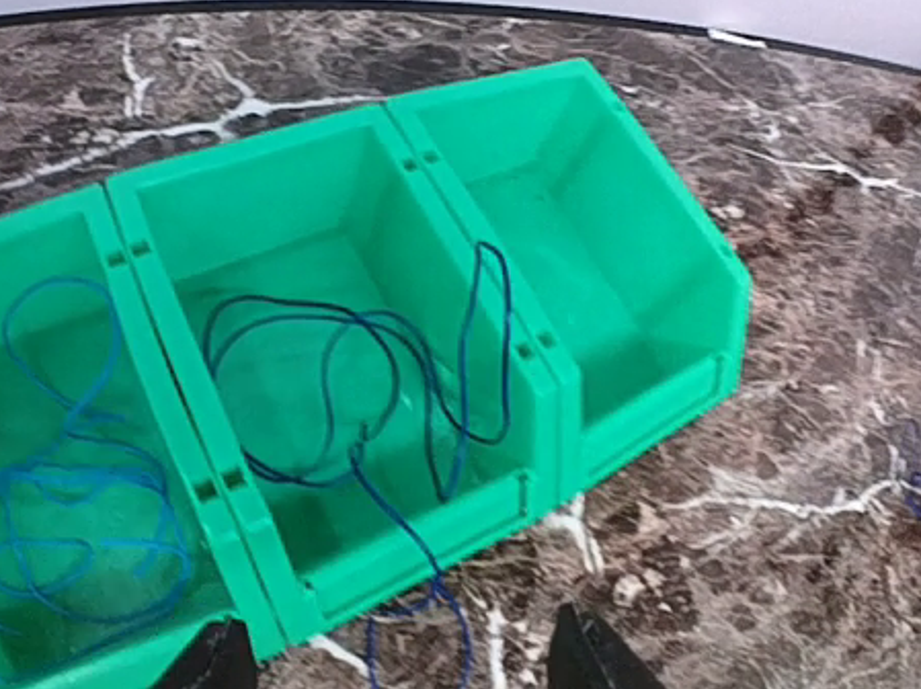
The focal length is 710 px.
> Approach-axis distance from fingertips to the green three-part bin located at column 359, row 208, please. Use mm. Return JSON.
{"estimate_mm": 247}
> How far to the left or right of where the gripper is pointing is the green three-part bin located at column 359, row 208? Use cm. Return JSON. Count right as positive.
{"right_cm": -1.6}
